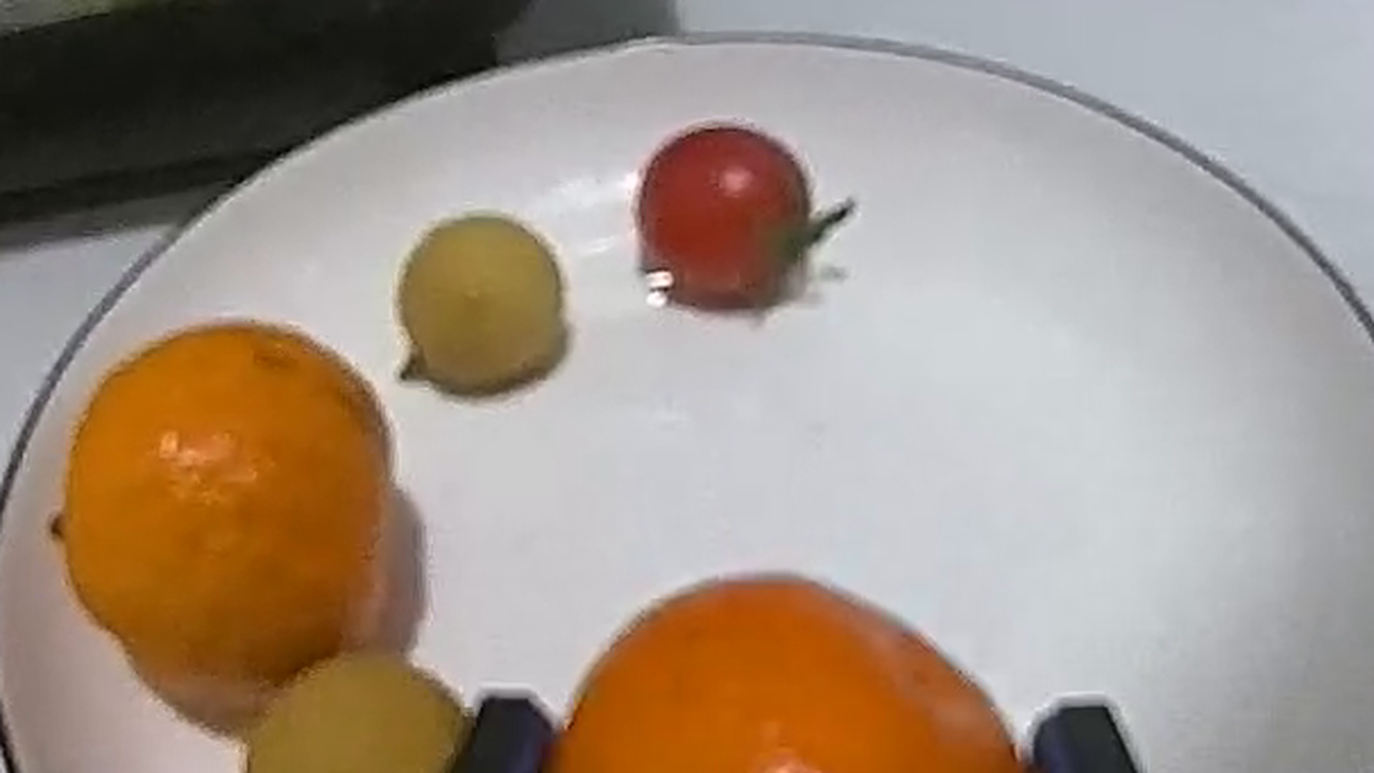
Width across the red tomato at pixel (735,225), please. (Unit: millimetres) 28 mm
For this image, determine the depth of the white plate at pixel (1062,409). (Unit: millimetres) 197 mm
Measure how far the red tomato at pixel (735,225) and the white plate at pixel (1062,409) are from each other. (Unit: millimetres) 54 mm
